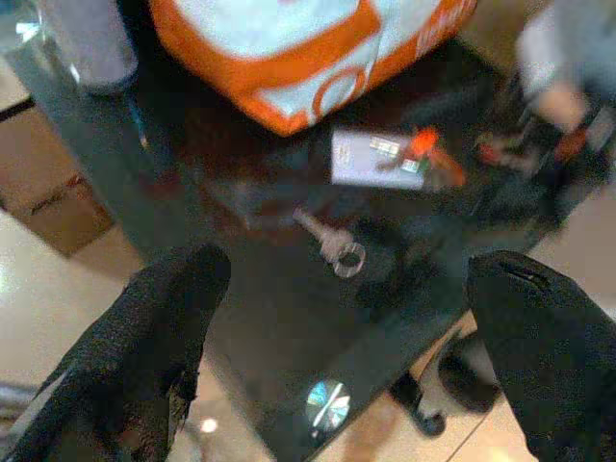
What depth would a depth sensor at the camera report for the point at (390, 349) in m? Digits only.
0.301
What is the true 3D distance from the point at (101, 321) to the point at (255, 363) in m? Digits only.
0.242
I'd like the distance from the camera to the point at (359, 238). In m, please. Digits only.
0.334
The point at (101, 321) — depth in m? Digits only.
0.064
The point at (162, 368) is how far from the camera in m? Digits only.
0.067
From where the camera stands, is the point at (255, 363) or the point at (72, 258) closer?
point at (255, 363)
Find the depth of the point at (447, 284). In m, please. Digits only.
0.324
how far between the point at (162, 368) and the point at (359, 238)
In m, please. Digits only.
0.276
